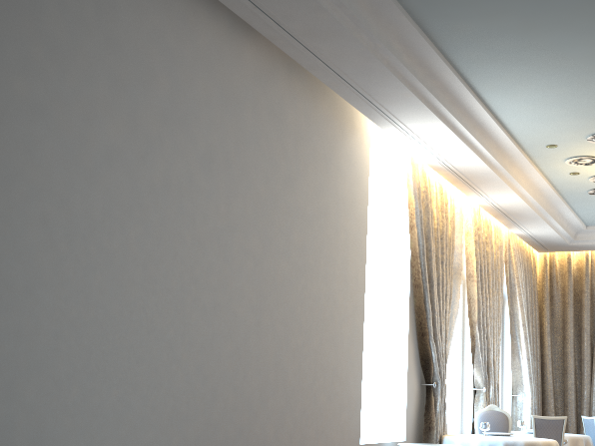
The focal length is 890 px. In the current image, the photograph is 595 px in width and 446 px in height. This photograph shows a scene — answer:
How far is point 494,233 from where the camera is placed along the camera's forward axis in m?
13.8

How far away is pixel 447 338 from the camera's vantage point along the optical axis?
1114 centimetres

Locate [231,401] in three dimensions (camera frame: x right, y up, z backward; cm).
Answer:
(-51, -139, -683)

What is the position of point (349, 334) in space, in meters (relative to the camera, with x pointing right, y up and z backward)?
(0.53, -1.14, -8.93)

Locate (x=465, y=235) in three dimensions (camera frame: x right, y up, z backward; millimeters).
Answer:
(2428, -188, -12699)

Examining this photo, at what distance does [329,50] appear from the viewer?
24.1 ft

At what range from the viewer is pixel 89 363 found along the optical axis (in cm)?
541

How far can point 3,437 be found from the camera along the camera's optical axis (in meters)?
4.76

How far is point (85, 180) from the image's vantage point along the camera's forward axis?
18.0ft

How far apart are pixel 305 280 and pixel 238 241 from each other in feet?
4.05

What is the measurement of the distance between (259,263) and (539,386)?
32.2 feet

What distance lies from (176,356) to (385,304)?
4.84 metres

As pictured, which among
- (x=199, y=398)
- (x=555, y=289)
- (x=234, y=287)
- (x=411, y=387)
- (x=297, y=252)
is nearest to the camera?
(x=199, y=398)

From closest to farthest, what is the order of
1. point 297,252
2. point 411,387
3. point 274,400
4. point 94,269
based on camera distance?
point 94,269 → point 274,400 → point 297,252 → point 411,387

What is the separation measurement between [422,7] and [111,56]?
263 centimetres

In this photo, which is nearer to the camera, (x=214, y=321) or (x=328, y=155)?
(x=214, y=321)

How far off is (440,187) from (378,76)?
3848mm

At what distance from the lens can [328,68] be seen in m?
7.75

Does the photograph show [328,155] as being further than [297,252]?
Yes

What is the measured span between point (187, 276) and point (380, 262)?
15.7 feet

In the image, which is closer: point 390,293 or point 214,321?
point 214,321

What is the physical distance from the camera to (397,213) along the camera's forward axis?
10.8 m

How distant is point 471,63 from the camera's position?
8154 millimetres
